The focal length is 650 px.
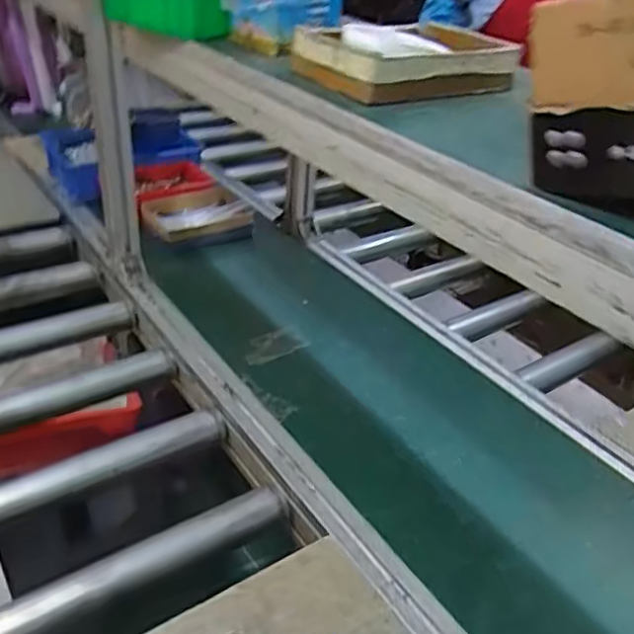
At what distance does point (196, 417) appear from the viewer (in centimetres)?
83.2

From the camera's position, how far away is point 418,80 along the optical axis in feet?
1.85

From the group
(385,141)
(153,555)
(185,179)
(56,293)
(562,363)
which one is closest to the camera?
(385,141)

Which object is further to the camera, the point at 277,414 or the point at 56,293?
the point at 56,293

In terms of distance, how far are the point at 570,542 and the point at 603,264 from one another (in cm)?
46.2

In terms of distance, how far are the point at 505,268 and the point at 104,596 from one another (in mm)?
493

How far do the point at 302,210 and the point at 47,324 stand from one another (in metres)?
0.51

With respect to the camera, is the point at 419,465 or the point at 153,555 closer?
the point at 153,555

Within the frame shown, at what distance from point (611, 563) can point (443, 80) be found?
21.10 inches

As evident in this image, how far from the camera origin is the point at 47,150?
156.9cm

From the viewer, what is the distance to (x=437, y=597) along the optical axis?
0.62 meters

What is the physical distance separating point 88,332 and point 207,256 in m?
0.25

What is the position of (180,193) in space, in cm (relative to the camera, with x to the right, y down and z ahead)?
(-28.0, -25.3, 132.2)

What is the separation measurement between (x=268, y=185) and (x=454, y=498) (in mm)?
1085

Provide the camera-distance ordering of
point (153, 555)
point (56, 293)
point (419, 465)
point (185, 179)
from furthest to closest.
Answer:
point (185, 179) → point (56, 293) → point (419, 465) → point (153, 555)

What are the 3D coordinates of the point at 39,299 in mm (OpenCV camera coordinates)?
(-471, -29, 1099)

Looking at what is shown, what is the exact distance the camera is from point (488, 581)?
0.63m

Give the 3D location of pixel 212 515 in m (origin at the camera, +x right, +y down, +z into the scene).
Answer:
(-0.111, 0.212, 0.690)

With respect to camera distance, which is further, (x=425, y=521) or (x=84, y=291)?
(x=84, y=291)

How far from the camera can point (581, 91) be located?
361 mm

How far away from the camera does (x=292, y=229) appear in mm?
1270

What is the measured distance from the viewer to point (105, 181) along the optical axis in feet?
4.11

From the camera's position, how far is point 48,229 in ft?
4.14
